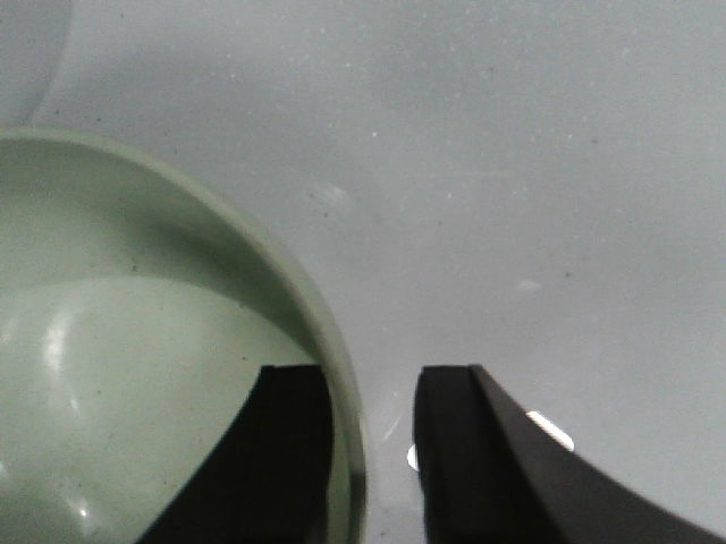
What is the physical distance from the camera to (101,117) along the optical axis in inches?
6.48

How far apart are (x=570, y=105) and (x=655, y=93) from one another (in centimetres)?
2.0

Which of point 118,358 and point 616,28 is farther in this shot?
point 118,358

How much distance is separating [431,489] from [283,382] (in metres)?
0.036

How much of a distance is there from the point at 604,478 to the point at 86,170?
13.4 cm

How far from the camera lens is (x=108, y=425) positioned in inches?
6.49

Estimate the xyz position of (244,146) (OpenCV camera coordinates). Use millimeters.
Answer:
(-32, -32, 158)

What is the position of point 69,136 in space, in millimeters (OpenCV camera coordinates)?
(-86, -36, 166)

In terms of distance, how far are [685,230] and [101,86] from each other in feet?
0.540

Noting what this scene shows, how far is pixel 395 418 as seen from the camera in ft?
0.529

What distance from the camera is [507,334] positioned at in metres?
0.153

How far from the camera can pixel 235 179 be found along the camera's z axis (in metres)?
0.159

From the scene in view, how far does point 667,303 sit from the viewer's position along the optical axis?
14.6 cm

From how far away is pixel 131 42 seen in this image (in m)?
0.161

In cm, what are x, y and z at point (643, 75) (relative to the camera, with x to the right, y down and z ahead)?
(7.1, -4.6, 14.1)

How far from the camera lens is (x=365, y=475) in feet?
0.538

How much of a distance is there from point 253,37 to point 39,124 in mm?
71

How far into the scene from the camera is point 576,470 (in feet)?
0.258

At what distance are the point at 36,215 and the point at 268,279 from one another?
0.062 m

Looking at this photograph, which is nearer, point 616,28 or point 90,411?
point 616,28
